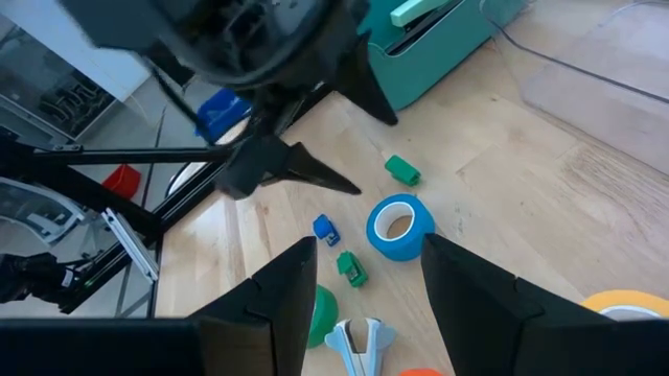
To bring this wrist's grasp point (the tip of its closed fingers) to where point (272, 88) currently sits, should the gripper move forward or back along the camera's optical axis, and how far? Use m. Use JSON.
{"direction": "forward", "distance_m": 0.116}

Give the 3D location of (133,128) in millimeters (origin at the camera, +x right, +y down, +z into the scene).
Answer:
(-2578, -784, 4266)

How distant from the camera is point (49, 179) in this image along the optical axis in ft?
1.70

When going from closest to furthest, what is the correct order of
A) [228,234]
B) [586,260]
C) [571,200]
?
[586,260]
[571,200]
[228,234]

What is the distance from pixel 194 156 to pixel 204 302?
0.25 metres

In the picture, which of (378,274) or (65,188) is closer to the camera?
(378,274)

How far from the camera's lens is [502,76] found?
0.39 metres

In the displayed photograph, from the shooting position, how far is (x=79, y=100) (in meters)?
4.56

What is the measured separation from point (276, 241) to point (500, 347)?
401mm

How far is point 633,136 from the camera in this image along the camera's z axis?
0.27 meters

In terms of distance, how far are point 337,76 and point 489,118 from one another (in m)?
0.18

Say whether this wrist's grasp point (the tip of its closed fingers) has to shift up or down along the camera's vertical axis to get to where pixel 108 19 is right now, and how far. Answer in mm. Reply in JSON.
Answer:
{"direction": "up", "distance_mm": 91}

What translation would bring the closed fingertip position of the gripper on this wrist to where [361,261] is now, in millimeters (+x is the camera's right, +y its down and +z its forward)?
(15, 55, 245)

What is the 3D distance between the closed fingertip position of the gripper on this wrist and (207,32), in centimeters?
17.0

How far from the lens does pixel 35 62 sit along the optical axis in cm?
419.1

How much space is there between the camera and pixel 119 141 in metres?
4.29

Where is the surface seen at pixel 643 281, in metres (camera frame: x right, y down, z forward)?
(0.199, 0.059, 0.218)

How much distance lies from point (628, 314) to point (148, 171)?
12.871 ft

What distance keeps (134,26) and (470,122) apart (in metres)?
0.33

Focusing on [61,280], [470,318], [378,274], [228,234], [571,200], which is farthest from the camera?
[61,280]

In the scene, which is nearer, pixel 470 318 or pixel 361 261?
pixel 470 318

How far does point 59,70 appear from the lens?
431.9cm

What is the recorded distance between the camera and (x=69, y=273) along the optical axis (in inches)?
26.96

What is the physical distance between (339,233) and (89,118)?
5.63 m

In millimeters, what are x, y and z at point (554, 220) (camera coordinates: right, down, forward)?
(174, 24, 268)

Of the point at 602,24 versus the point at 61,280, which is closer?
the point at 602,24

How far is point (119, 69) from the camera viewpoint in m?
4.50
